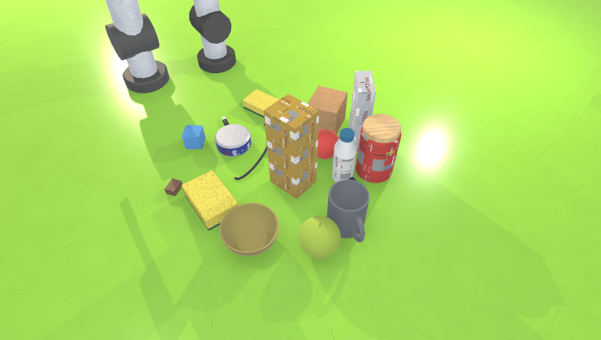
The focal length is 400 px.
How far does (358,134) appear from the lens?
0.920 m

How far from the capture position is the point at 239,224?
0.806 m

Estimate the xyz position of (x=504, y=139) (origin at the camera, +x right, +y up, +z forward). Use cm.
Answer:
(50.7, 7.7, 98.8)

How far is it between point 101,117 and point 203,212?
1.558 ft

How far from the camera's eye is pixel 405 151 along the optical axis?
3.155ft

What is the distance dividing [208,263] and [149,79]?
0.604 metres

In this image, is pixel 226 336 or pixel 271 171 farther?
pixel 271 171

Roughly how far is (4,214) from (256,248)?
54.9 centimetres

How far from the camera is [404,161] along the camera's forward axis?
938 millimetres

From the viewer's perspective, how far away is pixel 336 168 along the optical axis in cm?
86.5

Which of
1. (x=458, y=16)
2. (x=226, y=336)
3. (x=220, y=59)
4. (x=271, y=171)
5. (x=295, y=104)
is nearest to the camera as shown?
(x=226, y=336)

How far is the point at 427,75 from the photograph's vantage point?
1.173 m

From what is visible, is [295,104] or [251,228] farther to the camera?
[251,228]

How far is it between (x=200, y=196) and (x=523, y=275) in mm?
644

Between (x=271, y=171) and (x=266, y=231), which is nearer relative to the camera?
(x=266, y=231)

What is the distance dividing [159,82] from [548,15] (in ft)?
4.414

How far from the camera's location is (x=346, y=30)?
135.2 cm

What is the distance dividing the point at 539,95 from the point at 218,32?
2.987 ft

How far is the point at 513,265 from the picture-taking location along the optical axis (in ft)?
2.476

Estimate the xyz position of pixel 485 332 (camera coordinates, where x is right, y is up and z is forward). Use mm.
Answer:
(312, -275, 671)

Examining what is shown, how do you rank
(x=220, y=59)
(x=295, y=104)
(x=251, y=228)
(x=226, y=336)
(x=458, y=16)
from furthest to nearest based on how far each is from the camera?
(x=458, y=16) > (x=220, y=59) > (x=251, y=228) > (x=295, y=104) > (x=226, y=336)

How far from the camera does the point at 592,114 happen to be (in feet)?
3.446

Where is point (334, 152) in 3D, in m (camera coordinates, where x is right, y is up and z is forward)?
(0.073, 0.037, 0.841)
